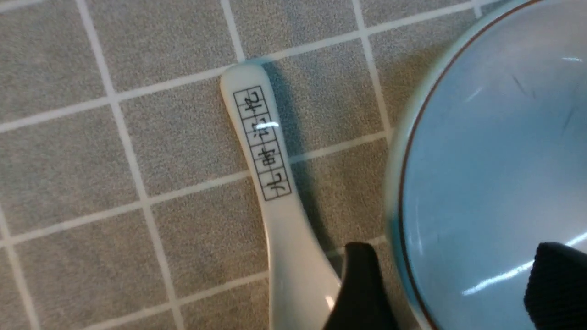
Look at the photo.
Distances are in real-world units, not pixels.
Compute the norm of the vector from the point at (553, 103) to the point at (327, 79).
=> 0.080 meters
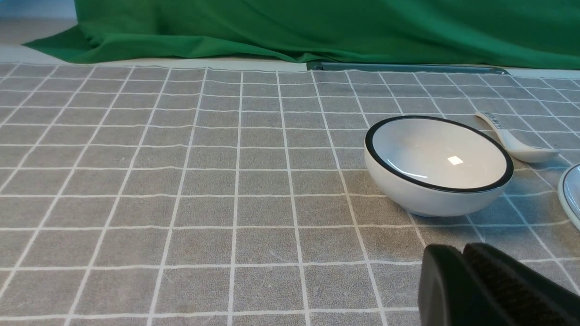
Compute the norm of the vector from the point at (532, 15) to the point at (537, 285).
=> 0.654 meters
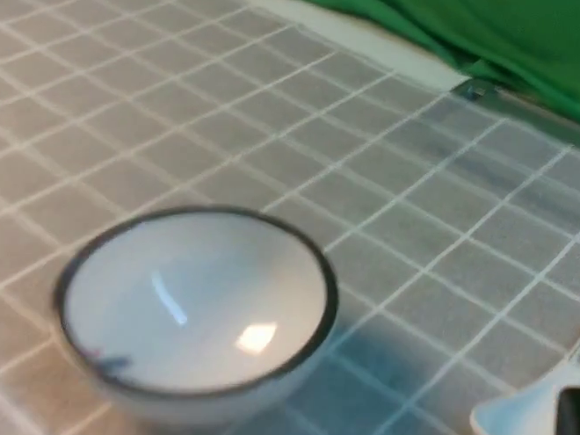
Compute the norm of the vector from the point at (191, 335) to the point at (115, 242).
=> 0.052 meters
